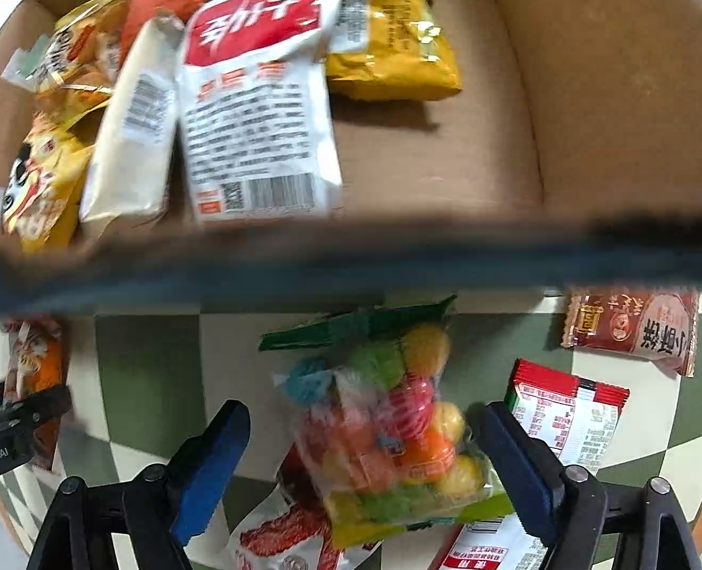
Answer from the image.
Check which of the yellow bag at (393, 49) and the spot at (102, 318) is farther from the camera.
The spot at (102, 318).

Report the depth value at the spot at (425, 353).
10.4cm.

What's the range from the camera to the brown packet at (633, 326)?
9.7cm.

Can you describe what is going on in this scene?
A gripper with two dark fingers is positioned around a clear bag of colourful round pieces on a checkered surface. Several other wrapped packets lie nearby. An open cardboard box holding more packets is at the top of the view.

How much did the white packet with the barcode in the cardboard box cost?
The photo doesn't show what that packet cost, so I can't tell.

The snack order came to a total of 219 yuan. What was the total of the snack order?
The snack order came to 219 yuan.

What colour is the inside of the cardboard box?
Brown

Give the depth of the spot at (551, 144) relative to the camera.
9.6cm.

